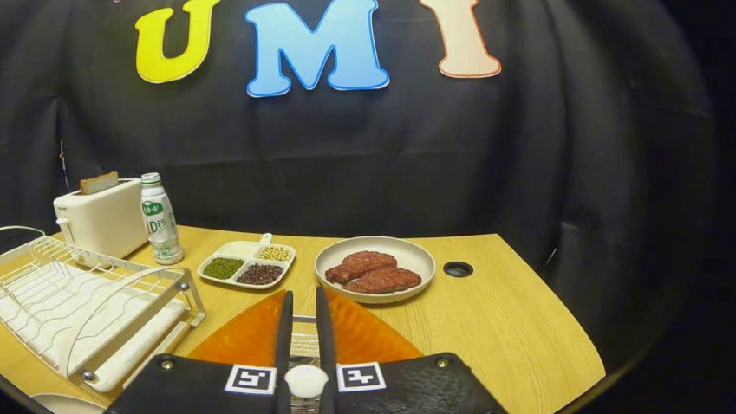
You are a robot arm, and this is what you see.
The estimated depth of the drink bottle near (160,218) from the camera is 16.0 inches.
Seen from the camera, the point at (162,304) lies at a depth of 9.2 inches.
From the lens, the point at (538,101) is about 24.0 inches away.
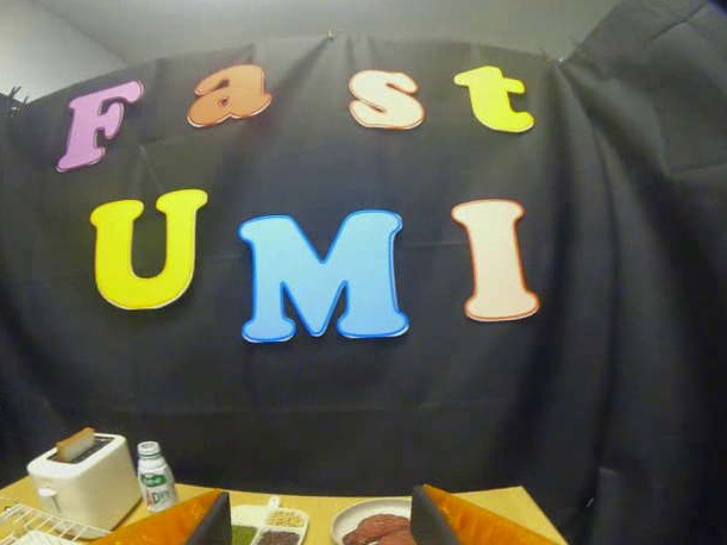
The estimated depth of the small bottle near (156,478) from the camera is 18.5 inches.
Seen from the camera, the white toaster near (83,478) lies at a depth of 15.9 inches.
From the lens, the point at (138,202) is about 32.0 inches away.
